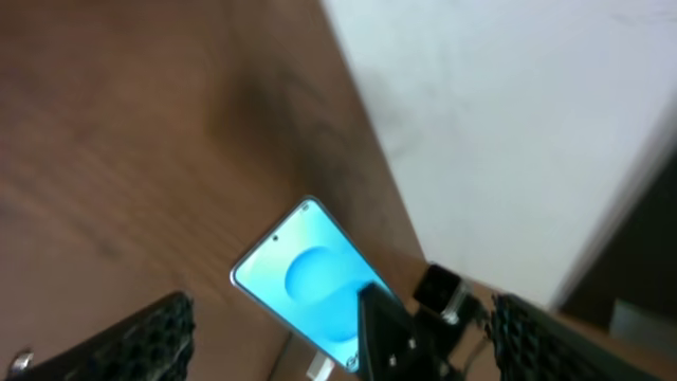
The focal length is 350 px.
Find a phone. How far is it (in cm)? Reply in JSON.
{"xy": [304, 271], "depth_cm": 22.1}
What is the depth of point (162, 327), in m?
0.083
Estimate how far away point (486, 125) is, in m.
0.458
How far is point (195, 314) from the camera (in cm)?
38.5
